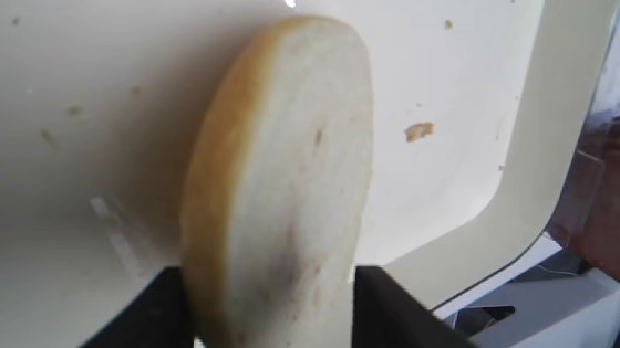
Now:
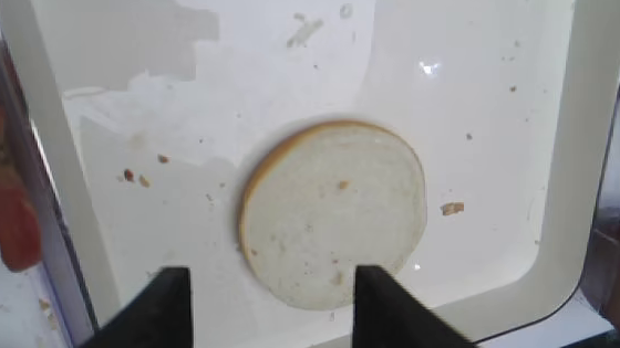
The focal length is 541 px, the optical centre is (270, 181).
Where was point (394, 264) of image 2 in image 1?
[346, 216]
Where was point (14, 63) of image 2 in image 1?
out of view
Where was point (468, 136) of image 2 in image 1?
[448, 23]
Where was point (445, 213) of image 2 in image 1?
[410, 139]
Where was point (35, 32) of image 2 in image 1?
out of view
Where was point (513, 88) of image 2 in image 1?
out of view
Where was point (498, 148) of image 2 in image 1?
[478, 42]
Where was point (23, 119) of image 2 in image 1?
out of view
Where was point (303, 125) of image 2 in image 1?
out of view
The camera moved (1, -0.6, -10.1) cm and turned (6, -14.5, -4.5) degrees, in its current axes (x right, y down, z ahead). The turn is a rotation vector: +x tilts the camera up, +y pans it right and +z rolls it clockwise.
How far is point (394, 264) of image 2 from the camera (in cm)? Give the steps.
In image 1: (346, 216)
Lens distortion: small
With the camera's turn undone = (346, 216) rotated by (-6, 14.5, 4.5) degrees = (490, 290)
Parallax in x = 490 - 394 = 96 px
Pixels from centre = 490 - 270 = 220 px
Depth = (focal length · move right - pixels from centre · move ahead) / parallax = (541 · 1 - 220 · (-10.1)) / 96 = (541 - (-2222)) / 96 = 2763 / 96 = 28.8 cm
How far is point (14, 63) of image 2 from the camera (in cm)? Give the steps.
In image 1: out of view, so can't triangulate
Depth by eye ≈ 18.8 cm
